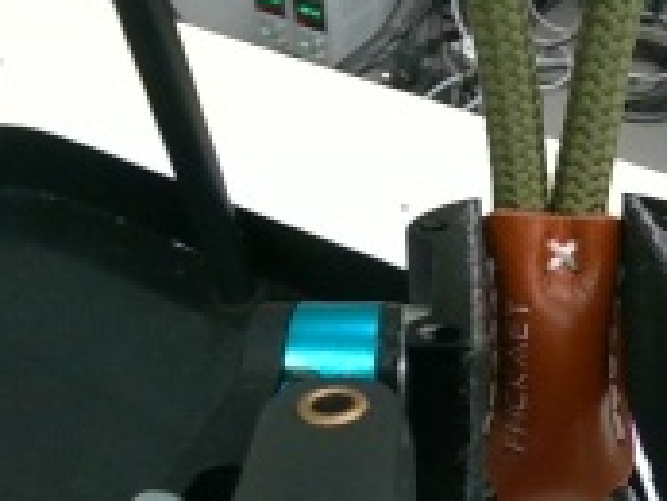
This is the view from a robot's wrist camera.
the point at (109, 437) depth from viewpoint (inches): 9.4
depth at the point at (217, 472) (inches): 2.8
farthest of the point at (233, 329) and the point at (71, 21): point at (71, 21)
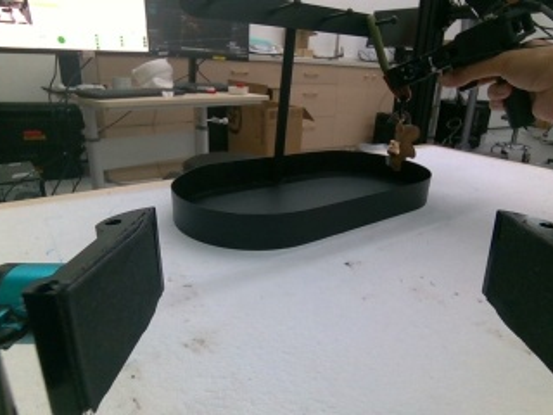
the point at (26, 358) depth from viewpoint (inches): 6.6
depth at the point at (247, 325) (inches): 7.8
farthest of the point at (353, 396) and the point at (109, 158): point at (109, 158)
